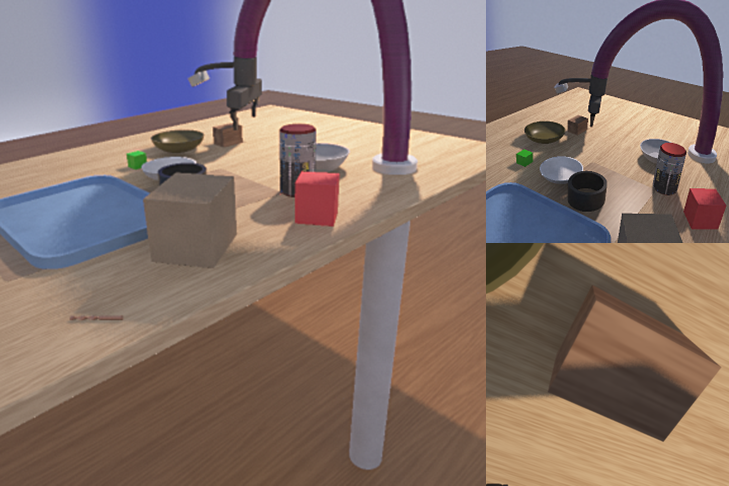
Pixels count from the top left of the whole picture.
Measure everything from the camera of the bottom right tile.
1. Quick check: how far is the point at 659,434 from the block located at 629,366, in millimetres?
39 millimetres.
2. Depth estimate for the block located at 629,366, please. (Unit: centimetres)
11.4 centimetres.
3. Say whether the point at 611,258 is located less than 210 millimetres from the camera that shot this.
Yes.
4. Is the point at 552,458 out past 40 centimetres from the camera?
No.
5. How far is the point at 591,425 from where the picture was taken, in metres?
0.179 metres.
